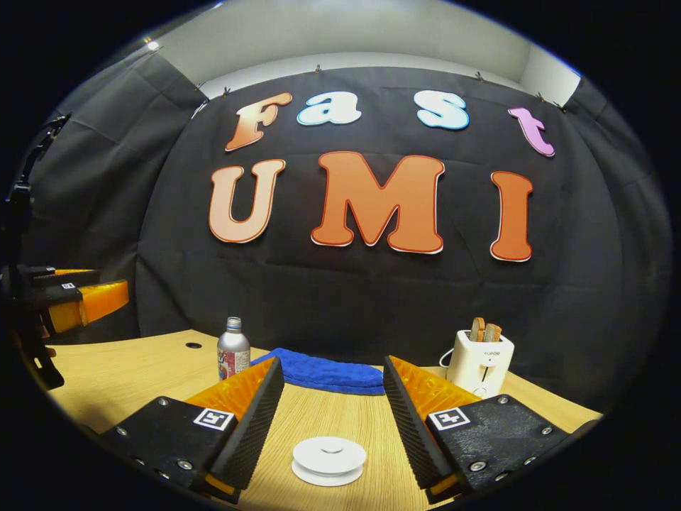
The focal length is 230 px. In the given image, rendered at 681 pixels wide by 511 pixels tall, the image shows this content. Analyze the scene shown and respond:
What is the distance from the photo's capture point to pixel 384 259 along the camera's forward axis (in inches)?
23.86

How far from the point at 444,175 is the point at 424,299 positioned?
401mm

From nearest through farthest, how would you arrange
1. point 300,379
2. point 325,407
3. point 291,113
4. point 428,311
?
point 325,407
point 300,379
point 428,311
point 291,113

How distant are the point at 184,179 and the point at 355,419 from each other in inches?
41.83

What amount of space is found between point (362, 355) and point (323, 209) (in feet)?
1.651

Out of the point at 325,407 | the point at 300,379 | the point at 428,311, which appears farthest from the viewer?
the point at 428,311

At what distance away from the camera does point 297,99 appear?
719 millimetres

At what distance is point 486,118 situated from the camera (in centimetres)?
54.1

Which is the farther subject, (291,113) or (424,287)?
(291,113)

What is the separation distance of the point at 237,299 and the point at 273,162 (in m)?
0.515

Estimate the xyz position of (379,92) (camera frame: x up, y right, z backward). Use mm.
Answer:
(724, 163, -656)

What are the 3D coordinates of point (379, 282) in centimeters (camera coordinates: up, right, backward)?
(-8.2, 10.6, -60.9)

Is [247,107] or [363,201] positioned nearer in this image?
[363,201]

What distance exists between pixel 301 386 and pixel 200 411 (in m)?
0.491

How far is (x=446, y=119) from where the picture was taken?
0.584m

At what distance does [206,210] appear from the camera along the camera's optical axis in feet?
2.201

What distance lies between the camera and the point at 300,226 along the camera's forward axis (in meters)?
0.647

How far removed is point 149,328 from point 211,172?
27.14 inches

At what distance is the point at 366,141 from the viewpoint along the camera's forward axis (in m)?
0.634

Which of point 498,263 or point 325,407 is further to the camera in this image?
point 498,263

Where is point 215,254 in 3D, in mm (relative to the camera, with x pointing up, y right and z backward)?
(6, -406, -656)

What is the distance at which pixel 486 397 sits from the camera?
0.318m

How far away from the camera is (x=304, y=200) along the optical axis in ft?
2.127
